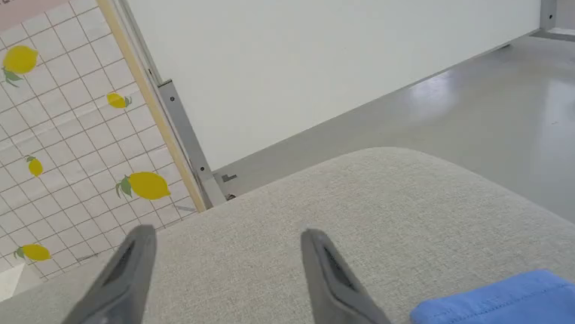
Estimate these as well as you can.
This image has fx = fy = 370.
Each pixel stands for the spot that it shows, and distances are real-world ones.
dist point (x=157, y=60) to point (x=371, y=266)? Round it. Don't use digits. Eighty-one centimetres.
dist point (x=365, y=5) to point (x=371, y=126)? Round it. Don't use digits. Thirty-four centimetres.
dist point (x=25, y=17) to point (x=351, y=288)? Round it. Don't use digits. Eighty centimetres.
